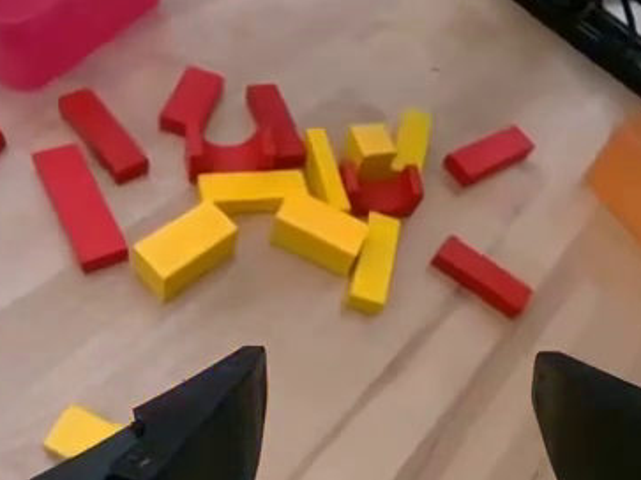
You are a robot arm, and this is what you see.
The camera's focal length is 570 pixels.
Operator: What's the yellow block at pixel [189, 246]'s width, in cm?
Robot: about 3.9 cm
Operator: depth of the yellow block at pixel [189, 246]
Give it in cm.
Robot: about 35.2 cm
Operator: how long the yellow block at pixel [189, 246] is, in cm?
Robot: about 6.7 cm
